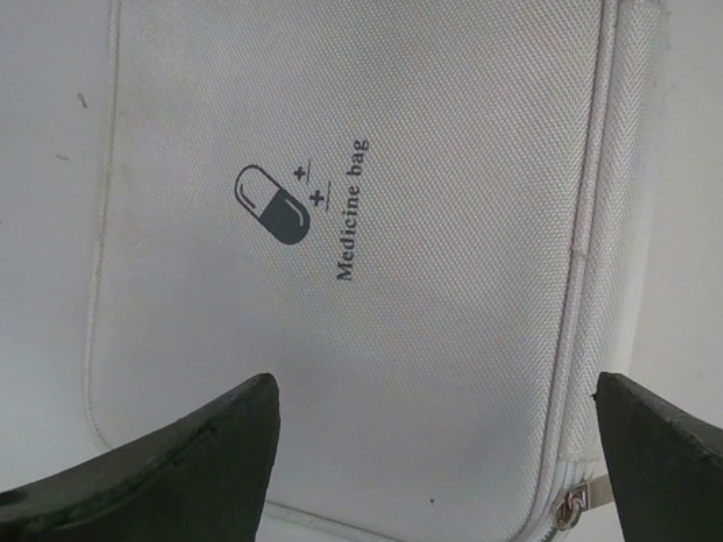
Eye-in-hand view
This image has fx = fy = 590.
the pill logo along-axis distance ahead of gripper (m): 0.102
sideways move to the pill logo (m): 0.068 to the left
